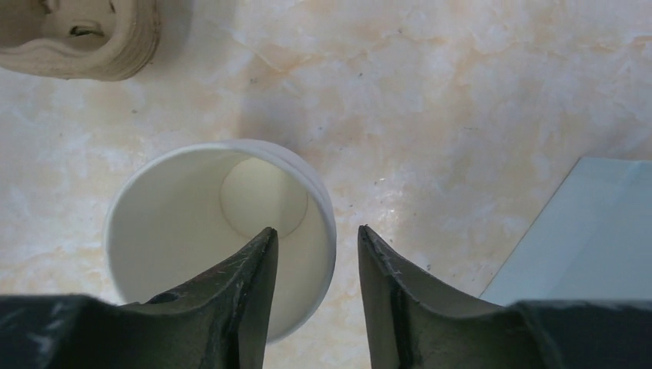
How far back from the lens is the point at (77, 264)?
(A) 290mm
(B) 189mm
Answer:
(A) 290mm
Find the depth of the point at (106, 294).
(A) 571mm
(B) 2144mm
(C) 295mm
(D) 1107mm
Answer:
(C) 295mm
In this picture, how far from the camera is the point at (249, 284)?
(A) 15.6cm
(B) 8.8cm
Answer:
(B) 8.8cm
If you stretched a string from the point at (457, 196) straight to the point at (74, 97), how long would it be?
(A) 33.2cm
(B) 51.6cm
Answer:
(A) 33.2cm
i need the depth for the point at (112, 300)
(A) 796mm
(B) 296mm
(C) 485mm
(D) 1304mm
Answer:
(B) 296mm
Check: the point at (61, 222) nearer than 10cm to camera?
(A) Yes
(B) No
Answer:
(B) No
